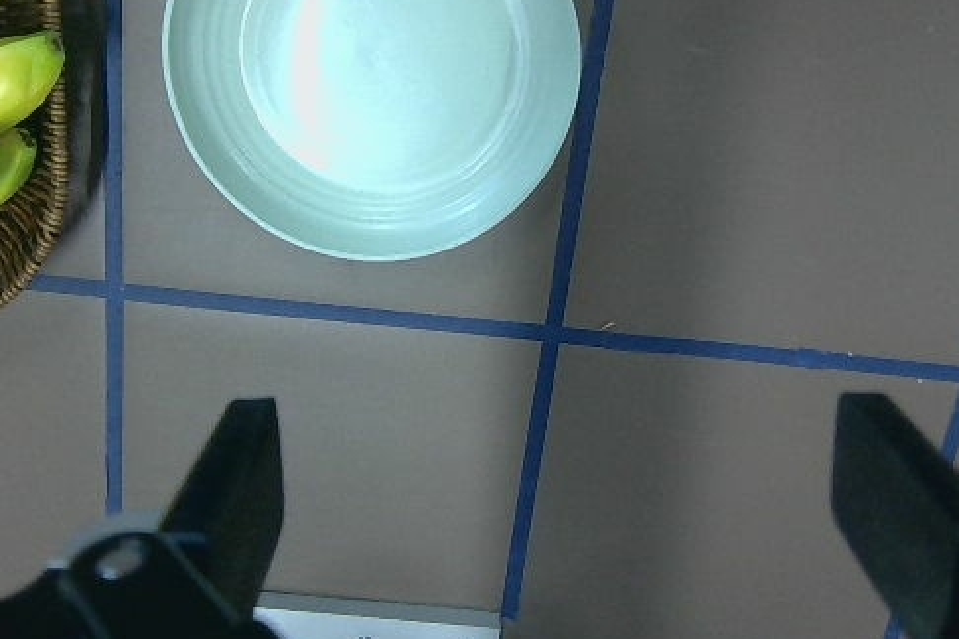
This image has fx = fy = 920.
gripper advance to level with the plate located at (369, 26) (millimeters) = 305
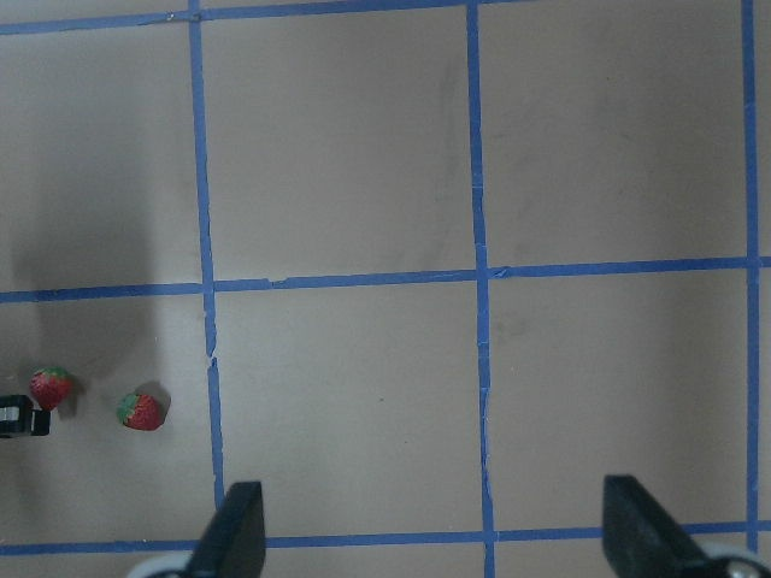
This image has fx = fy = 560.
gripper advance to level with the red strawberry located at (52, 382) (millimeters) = 313
